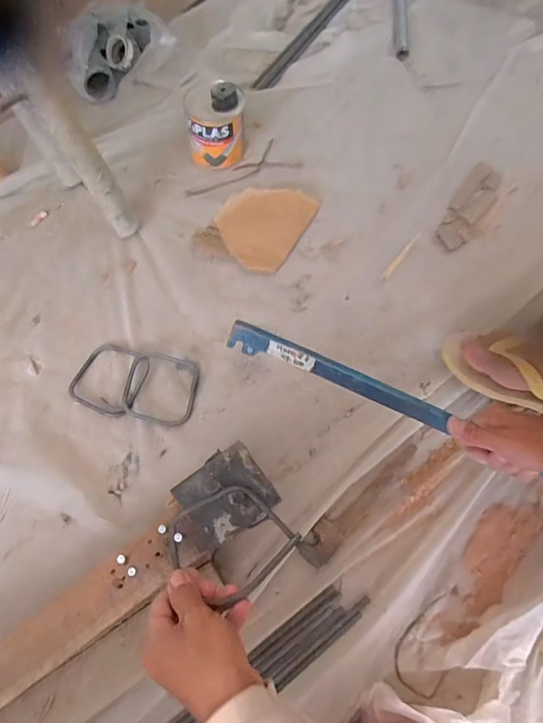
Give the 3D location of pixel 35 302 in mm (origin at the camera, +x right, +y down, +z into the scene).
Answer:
(-358, -89, 653)

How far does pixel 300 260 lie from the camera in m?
0.701

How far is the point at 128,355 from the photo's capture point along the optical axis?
62.4cm

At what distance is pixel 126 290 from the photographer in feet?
2.200

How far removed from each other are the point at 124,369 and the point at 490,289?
56.8 cm

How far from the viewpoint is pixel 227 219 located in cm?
72.2

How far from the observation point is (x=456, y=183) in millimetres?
786

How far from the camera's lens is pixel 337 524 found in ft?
1.781

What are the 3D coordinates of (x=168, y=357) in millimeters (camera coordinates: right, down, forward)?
(-145, -5, 613)

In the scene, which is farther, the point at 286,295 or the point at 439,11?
the point at 439,11

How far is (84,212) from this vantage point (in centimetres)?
72.5

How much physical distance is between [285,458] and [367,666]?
25.1 centimetres

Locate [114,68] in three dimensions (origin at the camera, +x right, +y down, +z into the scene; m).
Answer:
(-0.292, -0.541, 0.828)

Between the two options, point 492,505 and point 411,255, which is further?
point 411,255

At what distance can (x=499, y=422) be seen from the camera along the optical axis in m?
0.452

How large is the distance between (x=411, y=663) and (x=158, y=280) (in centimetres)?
60.6

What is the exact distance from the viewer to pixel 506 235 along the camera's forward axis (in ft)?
2.422

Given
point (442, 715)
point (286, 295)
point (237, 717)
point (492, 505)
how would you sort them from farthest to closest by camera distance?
point (286, 295) > point (492, 505) > point (442, 715) > point (237, 717)

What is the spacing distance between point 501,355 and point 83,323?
0.588m

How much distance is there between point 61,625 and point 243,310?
436 mm

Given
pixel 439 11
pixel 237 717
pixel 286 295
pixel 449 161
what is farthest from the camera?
pixel 439 11

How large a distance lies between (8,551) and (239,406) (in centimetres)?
34.3

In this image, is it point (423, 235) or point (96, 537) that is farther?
point (423, 235)
